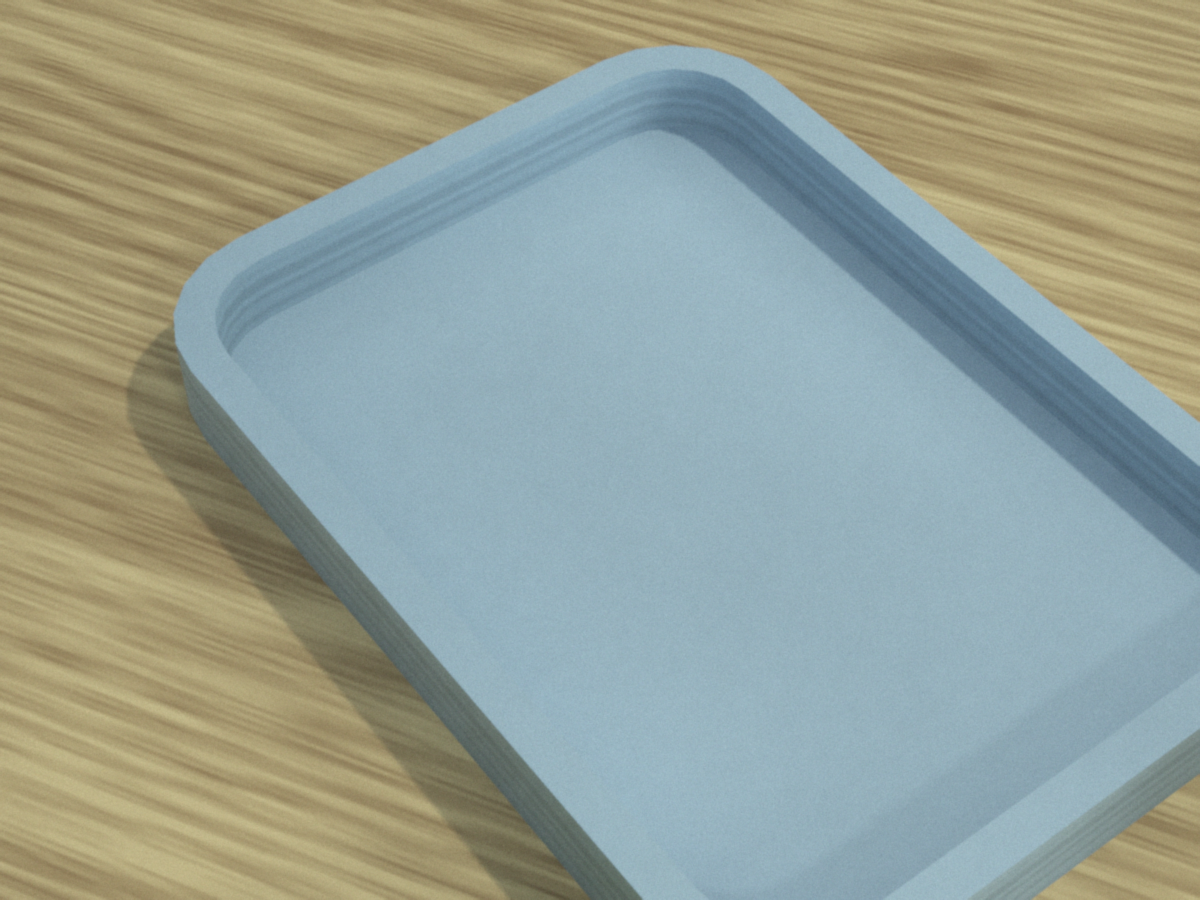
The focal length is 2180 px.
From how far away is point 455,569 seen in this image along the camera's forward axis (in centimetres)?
37.3

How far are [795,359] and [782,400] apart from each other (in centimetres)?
1.1

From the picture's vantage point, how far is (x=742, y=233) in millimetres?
427

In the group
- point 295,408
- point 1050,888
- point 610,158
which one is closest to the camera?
point 1050,888

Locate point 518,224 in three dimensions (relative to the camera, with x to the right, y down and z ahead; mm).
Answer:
(-16, -44, 428)

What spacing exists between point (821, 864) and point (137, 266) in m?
0.183

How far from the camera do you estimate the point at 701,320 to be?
0.411 metres

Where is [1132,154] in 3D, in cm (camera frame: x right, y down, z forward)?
(10.9, -6.1, 44.6)

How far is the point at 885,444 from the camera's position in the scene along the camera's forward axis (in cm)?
39.2

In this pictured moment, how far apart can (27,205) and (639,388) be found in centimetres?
13.3

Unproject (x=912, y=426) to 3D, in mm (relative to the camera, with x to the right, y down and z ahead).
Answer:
(57, -4, 394)

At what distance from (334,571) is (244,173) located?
111 mm

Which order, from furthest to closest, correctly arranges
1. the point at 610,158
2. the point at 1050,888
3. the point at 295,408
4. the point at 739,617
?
the point at 610,158 > the point at 295,408 > the point at 739,617 > the point at 1050,888

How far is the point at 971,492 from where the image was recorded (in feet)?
1.261

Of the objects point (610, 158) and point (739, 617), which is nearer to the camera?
point (739, 617)

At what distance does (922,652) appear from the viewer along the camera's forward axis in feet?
1.188

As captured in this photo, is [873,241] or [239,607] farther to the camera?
[873,241]

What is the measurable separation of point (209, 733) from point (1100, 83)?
0.235 metres

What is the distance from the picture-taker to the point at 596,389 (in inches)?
15.75

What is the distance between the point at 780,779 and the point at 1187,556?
85 millimetres

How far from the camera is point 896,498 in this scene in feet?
1.258

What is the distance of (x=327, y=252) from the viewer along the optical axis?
41.0cm

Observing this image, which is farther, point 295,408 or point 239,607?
point 295,408
